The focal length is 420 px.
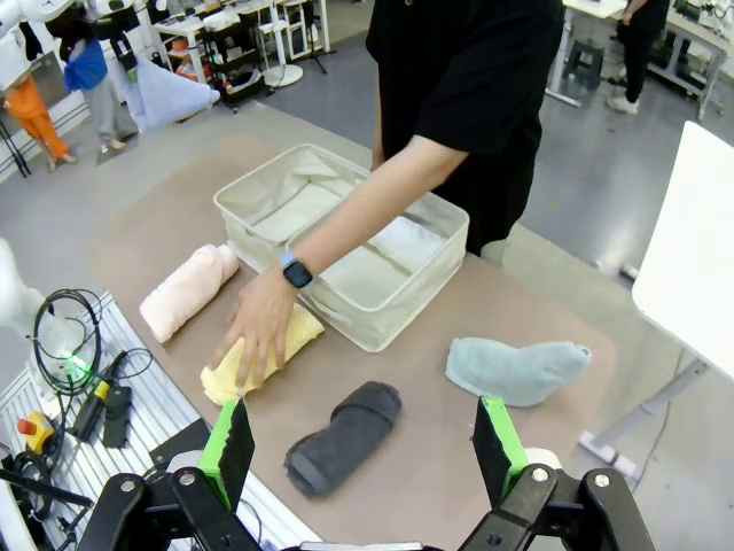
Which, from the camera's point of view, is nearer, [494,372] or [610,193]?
[494,372]

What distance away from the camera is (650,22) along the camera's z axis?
2040 millimetres

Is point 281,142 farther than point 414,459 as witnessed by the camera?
Yes

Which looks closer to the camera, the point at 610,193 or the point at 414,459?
the point at 414,459

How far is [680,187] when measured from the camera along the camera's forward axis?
3.285 feet

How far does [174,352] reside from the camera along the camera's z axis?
0.75 metres

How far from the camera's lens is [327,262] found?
0.61m

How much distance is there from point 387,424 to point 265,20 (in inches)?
131.79

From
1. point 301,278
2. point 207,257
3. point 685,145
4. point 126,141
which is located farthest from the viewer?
point 126,141

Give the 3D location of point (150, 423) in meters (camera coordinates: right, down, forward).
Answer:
(-0.481, 0.306, 0.805)

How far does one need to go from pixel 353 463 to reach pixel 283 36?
137.55 inches

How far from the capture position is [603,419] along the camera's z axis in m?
1.52

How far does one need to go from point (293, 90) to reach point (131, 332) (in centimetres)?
278.3

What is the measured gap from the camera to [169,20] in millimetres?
2720

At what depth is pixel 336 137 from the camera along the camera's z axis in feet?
8.66

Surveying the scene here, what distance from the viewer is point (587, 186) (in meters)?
2.32

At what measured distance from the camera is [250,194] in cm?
88.0

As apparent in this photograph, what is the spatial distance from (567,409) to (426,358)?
10.55 inches

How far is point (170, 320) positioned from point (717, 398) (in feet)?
7.38

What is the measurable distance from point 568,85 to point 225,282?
3.50 metres

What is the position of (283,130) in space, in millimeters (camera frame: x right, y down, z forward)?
(-577, -1074, 2717)

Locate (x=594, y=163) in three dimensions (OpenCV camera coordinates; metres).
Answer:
(1.554, -0.830, 2.468)

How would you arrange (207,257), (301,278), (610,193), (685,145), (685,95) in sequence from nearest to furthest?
(301,278), (207,257), (685,145), (610,193), (685,95)
